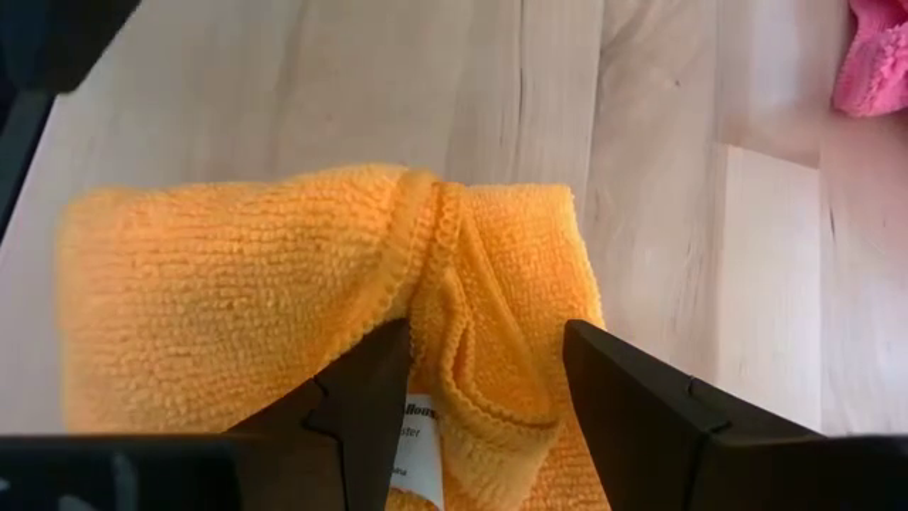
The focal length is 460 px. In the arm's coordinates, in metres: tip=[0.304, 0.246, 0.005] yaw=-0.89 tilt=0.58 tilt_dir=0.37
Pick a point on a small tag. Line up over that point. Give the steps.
Small tag: at (417, 460)
Spot straight below the gripper: (494, 336)
Offset right in the image ≈ -0.017 m
Offset up in the image ≈ -0.027 m
Image right, in the arm's axes = (cos(yaw), sin(yaw)) = (cos(-0.89), sin(-0.89)) = (0.629, -0.777)
Image up, in the arm's axes = (-sin(yaw), cos(yaw)) = (0.777, 0.629)
Move = offset right · image right + offset up · image up = -0.017 · (0.629, -0.777) + (-0.027) · (0.777, 0.629) = (-0.032, -0.004) m
Goal = tip + move = (0.304, 0.246) + (-0.032, -0.004) = (0.272, 0.242) m
Distance to move = √((-0.032)² + (-0.004)²) = 0.032 m
Lined up before moving (within 0.02 m)? 0.032 ≥ 0.02, so no
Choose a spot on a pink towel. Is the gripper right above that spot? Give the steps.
Pink towel: at (871, 87)
Spot straight below the gripper: (494, 336)
Offset right in the image ≈ 0.133 m
Offset up in the image ≈ 0.084 m
Image right, in the arm's axes = (cos(yaw), sin(yaw)) = (cos(-0.89), sin(-0.89)) = (0.629, -0.777)
Image up, in the arm's axes = (-sin(yaw), cos(yaw)) = (0.777, 0.629)
Move = offset right · image right + offset up · image up = 0.133 · (0.629, -0.777) + 0.084 · (0.777, 0.629) = (0.149, -0.051) m
Goal = tip + move = (0.304, 0.246) + (0.149, -0.051) = (0.453, 0.195) m
Distance to move = √(0.149² + (-0.051)²) = 0.157 m
Lined up (within 0.02 m)? 0.157 ≥ 0.02, so no
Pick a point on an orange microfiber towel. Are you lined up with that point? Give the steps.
Orange microfiber towel: at (231, 281)
Spot straight below the gripper: (494, 336)
Offset right in the image ≈ -0.058 m
Offset up in the image ≈ 0.011 m
Image right, in the arm's axes = (cos(yaw), sin(yaw)) = (cos(-0.89), sin(-0.89)) = (0.629, -0.777)
Image up, in the arm's axes = (-sin(yaw), cos(yaw)) = (0.777, 0.629)
Move = offset right · image right + offset up · image up = -0.058 · (0.629, -0.777) + 0.011 · (0.777, 0.629) = (-0.028, 0.052) m
Goal = tip + move = (0.304, 0.246) + (-0.028, 0.052) = (0.276, 0.298) m
Distance to move = √((-0.028)² + 0.052²) = 0.059 m
Lined up (within 0.02 m)? 0.059 ≥ 0.02, so no
